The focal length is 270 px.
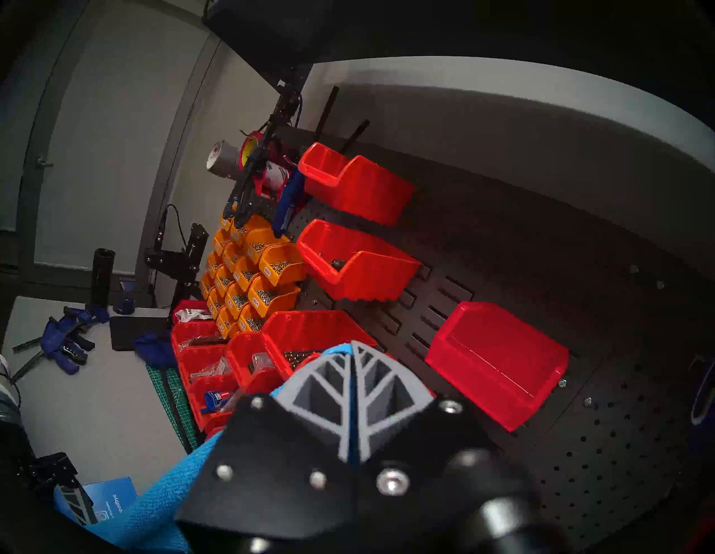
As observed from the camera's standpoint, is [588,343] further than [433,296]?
No

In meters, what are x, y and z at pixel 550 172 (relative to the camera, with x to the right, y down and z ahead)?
(0.323, -0.167, 0.401)

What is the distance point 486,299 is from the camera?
1.152ft

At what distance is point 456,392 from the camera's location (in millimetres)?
361

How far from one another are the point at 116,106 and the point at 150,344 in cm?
185.3

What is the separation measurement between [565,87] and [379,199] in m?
0.395

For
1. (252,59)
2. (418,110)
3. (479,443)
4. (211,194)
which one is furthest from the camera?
(211,194)

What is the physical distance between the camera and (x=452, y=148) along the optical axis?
1.717 feet

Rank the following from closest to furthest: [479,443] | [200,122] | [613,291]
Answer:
[479,443]
[613,291]
[200,122]

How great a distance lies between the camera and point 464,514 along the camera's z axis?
0.042m

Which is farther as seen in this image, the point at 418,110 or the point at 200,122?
the point at 200,122

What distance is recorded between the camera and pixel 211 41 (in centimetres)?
160.9

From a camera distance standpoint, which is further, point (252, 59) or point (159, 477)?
point (252, 59)

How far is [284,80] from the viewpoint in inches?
29.78

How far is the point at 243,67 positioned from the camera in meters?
1.302

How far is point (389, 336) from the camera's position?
17.41 inches

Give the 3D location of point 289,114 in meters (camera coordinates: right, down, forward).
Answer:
(-0.196, -0.496, 0.797)

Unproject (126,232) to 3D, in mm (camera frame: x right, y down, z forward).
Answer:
(-1788, -336, 1920)

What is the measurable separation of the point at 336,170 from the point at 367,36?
281mm

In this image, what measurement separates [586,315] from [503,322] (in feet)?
0.310

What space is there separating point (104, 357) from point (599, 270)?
1.022 metres

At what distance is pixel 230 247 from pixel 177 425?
1.519 ft

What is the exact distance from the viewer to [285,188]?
49.8 cm
